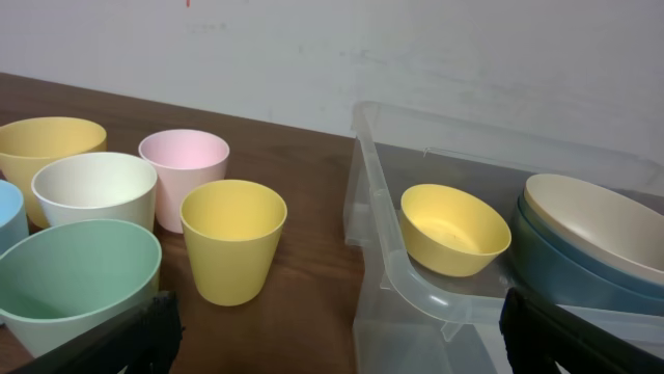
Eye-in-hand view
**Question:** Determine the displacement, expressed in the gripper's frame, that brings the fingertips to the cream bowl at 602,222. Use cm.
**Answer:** Right 31.8 cm, down 14.0 cm, forward 26.8 cm

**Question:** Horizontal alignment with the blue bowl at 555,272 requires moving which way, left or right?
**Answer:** Right

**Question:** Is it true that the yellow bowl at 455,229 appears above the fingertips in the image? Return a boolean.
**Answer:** True

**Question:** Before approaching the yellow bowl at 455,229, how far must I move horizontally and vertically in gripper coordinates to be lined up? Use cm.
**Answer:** Right 14.7 cm, down 15.2 cm

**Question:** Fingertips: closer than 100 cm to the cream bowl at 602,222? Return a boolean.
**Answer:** True

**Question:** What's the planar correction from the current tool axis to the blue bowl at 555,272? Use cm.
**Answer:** Right 21.0 cm, down 13.9 cm

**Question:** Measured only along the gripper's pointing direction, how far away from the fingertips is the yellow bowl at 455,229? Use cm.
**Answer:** 27.4 cm

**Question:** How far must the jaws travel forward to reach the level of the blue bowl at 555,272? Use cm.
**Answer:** 17.9 cm

